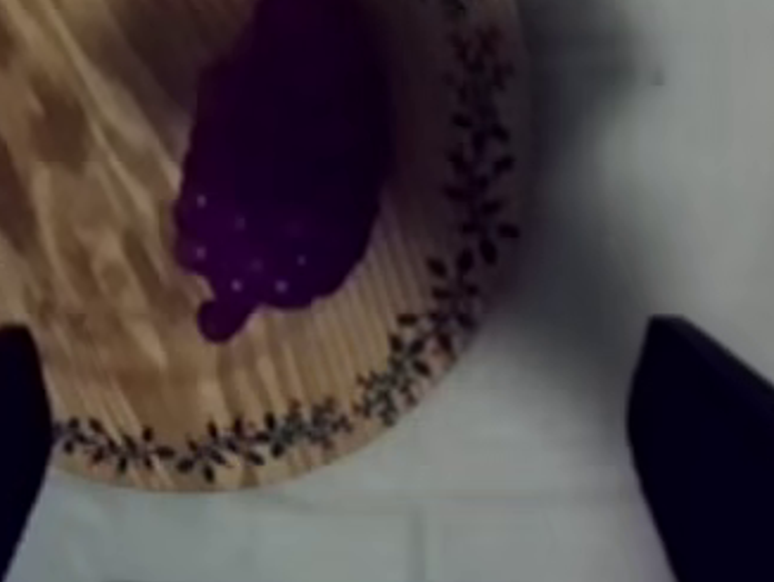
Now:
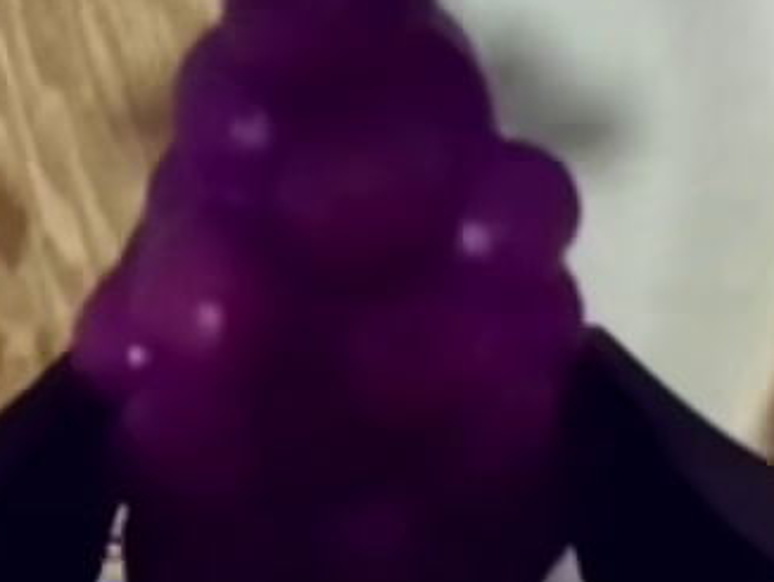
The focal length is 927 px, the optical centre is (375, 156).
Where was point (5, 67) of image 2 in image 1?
out of view
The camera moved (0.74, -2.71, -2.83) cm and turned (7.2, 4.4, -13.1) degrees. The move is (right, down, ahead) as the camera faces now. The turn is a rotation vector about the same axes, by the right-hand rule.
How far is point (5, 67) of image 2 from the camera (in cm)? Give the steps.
In image 1: out of view, so can't triangulate
Estimated depth: about 33.7 cm
